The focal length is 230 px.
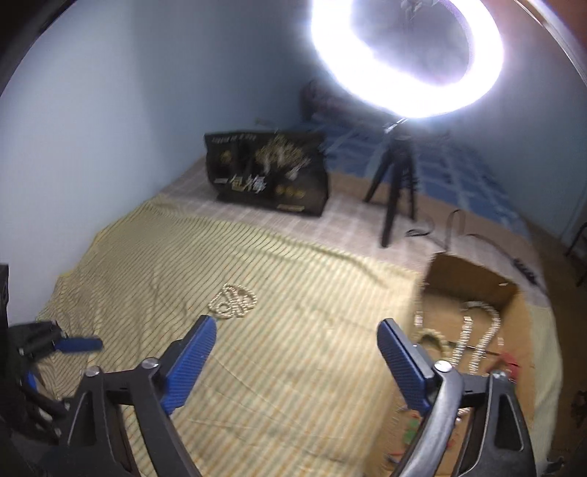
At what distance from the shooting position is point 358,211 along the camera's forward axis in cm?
41.8

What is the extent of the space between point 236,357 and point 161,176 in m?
0.520

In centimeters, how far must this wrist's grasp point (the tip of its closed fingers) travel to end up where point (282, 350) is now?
12.8

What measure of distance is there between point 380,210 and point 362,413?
1.186 ft

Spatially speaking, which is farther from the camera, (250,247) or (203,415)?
(250,247)

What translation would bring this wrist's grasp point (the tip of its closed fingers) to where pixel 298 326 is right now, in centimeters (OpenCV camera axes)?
(0.3, 4.7, 12.8)

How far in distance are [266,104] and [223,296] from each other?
817mm

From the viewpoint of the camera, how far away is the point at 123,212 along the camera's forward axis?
0.434 metres

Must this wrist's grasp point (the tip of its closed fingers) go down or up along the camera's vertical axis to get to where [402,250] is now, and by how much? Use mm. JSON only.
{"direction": "up", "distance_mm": 44}

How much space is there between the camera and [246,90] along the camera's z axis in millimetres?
638

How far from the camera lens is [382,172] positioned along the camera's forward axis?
36.5 cm

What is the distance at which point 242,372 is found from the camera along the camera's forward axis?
0.711 ft

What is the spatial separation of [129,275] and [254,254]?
22.7 cm

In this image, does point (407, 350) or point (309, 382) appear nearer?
point (407, 350)

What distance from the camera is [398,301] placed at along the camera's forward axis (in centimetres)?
27.2

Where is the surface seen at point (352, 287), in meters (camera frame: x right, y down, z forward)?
(0.076, 0.043, 0.291)

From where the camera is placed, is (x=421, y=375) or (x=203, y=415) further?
(x=203, y=415)

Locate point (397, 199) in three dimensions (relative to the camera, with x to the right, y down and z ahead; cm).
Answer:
(16.3, -8.9, 32.6)

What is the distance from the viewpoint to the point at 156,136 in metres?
0.439

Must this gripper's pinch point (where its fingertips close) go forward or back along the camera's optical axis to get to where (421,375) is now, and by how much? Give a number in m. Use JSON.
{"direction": "back", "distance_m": 0.066}

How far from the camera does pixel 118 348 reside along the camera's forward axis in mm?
223

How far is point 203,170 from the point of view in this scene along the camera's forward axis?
569mm

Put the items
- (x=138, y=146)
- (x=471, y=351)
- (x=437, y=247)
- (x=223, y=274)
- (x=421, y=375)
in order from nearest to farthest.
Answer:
(x=421, y=375) → (x=471, y=351) → (x=223, y=274) → (x=437, y=247) → (x=138, y=146)

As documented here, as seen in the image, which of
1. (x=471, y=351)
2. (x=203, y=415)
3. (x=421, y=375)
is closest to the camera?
(x=421, y=375)

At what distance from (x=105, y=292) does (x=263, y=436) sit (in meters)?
0.339

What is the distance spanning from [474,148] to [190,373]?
165.7 cm

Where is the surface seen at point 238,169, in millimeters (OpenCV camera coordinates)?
(-107, -162, 395)
